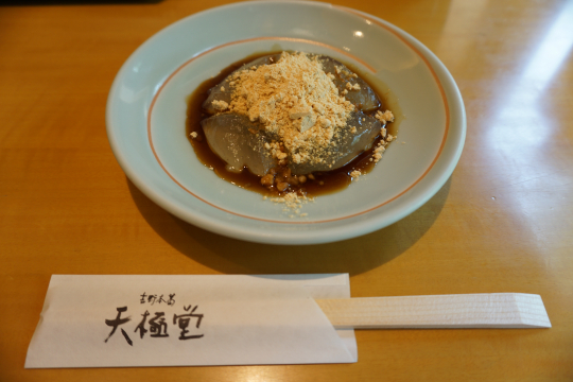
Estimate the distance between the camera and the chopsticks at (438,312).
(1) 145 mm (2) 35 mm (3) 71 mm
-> 1
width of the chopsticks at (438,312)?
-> 13 mm
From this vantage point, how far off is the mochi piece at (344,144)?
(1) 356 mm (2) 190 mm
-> 2
